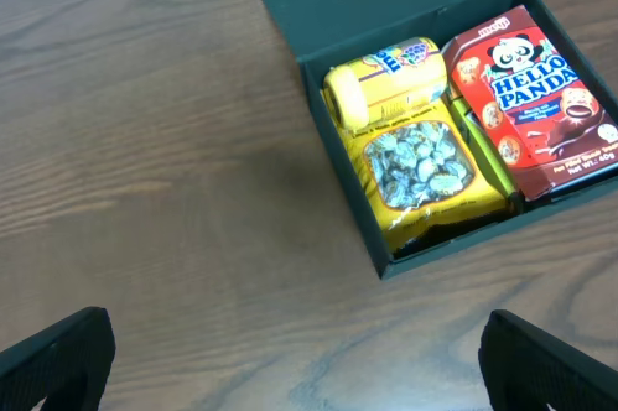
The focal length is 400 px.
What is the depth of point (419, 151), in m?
0.34
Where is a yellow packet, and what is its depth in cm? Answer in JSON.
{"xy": [429, 190], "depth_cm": 32.8}
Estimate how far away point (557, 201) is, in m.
0.26
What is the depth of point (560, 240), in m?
0.33
